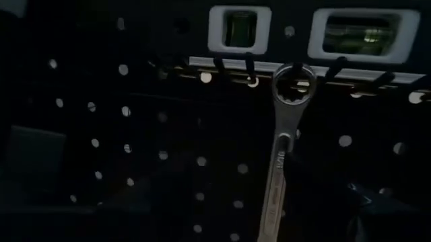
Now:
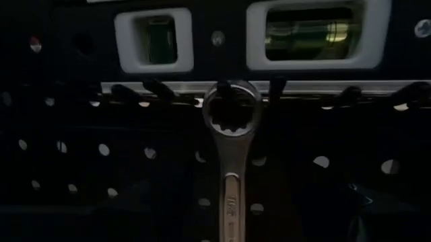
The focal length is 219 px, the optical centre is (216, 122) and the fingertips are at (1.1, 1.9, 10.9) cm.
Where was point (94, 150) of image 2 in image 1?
[153, 117]
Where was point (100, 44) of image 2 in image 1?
[195, 27]
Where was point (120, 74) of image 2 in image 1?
[206, 52]
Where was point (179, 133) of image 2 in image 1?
[231, 108]
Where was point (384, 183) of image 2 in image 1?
[392, 165]
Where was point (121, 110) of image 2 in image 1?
[185, 84]
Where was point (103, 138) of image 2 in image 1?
[163, 107]
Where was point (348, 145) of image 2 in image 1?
[369, 128]
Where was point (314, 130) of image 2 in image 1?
[344, 113]
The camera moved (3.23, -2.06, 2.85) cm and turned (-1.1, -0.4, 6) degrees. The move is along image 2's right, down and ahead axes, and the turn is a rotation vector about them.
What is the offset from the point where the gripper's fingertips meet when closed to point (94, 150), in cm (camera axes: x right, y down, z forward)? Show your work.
Match in image 1: (153, 117)
Lens distortion: small
Corrected for the turn = (153, 117) rotated by (1.1, 0.4, -6) degrees = (154, 119)
Parallax in x = 154 - 94 = 60 px
Pixels from centre = 154 - 216 = -62 px
Depth = (focal length * move right - pixels from centre * move ahead) / parallax = (219 * 3.23 - (-62) * 2.85) / 60 = (707.37 - (-176.7)) / 60 = 884.07 / 60 = 14.7 cm
Right of the camera = (x - centre x) * depth / focal length = (94 - 216) * 14.7 / 219 = -8.2 cm
Down from the camera = (y - centre y) * depth / focal length = (150 - 122) * 14.7 / 219 = 1.9 cm
From the fingertips = (right, down, depth) - fingertips = (-8.2, 1.9, 14.7) - (1.1, 1.9, 10.9) = (-9.3, 0.0, 3.8) cm
If I closed now, would that point be between the fingertips? no
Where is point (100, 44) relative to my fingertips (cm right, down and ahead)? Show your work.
Match in image 1: (195, 27)
Lens distortion: small
Corrected for the turn = (195, 27) rotated by (1.1, 0.4, -6) degrees = (186, 25)
Parallax in x = 186 - 100 = 86 px
Pixels from centre = 186 - 216 = -30 px
Depth = (focal length * move right - pixels from centre * move ahead) / parallax = (219 * 3.23 - (-30) * 2.85) / 86 = (707.37 - (-85.5)) / 86 = 792.87 / 86 = 9.2 cm
Right of the camera = (x - centre x) * depth / focal length = (100 - 216) * 9.2 / 219 = -4.9 cm
Down from the camera = (y - centre y) * depth / focal length = (44 - 122) * 9.2 / 219 = -3.3 cm
From the fingertips = (right, down, depth) - fingertips = (-4.9, -3.3, 9.2) - (1.1, 1.9, 10.9) = (-6.0, -5.2, -1.7) cm
If I closed now, would that point be between the fingertips? no
